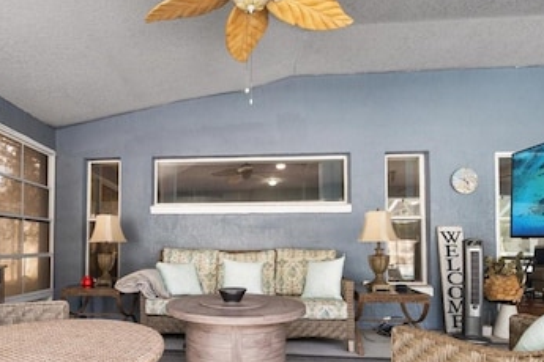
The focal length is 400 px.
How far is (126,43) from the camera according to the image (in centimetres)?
345

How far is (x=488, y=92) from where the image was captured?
200 inches

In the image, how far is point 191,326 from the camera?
89.1 inches

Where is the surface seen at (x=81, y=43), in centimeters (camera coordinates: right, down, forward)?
(-158, -112, 327)

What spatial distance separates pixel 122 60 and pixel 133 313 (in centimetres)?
269

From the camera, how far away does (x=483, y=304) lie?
4.49 meters

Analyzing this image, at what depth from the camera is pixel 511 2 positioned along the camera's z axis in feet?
12.8

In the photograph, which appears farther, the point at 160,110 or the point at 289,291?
the point at 160,110

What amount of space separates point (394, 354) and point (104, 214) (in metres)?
3.71

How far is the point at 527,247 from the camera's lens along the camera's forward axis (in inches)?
190

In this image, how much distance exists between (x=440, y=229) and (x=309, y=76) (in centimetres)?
228

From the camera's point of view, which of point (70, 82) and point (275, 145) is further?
point (275, 145)

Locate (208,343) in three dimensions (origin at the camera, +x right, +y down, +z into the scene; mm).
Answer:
(-365, 927, 2148)

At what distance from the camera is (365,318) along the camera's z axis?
4535 mm

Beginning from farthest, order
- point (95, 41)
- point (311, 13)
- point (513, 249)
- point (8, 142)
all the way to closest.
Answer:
1. point (513, 249)
2. point (8, 142)
3. point (95, 41)
4. point (311, 13)

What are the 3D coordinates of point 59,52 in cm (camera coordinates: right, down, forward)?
(-181, -107, 331)

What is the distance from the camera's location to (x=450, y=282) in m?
4.55

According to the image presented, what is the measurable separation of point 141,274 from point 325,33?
2.92 meters

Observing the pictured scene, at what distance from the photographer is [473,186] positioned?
16.0ft

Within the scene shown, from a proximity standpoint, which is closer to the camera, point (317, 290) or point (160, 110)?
point (317, 290)

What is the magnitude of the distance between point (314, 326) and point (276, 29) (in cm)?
265

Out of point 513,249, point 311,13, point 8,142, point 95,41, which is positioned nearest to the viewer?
point 311,13

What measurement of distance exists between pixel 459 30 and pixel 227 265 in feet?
10.3
